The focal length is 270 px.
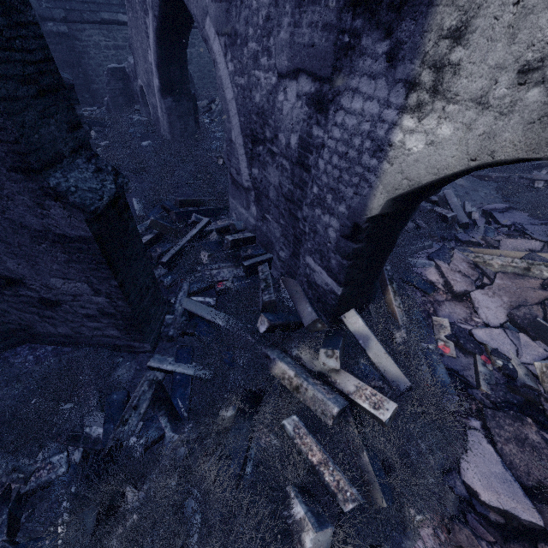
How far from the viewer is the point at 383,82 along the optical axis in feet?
6.63

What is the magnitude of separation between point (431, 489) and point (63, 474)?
3413mm

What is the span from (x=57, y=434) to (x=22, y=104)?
2.92 meters

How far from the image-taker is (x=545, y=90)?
1.33m

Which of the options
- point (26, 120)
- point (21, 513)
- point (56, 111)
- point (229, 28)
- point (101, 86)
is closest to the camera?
point (26, 120)

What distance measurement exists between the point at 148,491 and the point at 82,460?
64 cm

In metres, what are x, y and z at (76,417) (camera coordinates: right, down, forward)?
(-2.01, 1.46, 2.79)

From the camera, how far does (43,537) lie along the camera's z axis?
2.24 meters

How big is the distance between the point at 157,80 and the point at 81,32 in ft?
22.3

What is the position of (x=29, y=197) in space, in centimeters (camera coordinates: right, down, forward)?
(-187, -59, 209)

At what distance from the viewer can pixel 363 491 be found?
252cm

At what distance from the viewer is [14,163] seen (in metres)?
1.94

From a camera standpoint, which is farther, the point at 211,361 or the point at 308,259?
the point at 308,259

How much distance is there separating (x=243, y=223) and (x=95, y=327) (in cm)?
287

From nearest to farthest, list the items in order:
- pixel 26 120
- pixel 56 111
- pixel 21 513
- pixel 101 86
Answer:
1. pixel 26 120
2. pixel 56 111
3. pixel 21 513
4. pixel 101 86

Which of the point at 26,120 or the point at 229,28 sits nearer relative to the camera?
the point at 26,120

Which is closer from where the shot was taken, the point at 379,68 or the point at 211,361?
the point at 379,68

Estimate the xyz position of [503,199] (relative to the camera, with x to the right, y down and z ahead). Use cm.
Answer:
(623, -201, 743)

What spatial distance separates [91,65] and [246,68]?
1242 centimetres

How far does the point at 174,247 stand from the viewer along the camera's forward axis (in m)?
4.77

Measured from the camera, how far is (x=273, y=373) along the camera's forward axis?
321 centimetres

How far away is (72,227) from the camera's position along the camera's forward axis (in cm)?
227

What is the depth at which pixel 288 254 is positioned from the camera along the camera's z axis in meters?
4.17
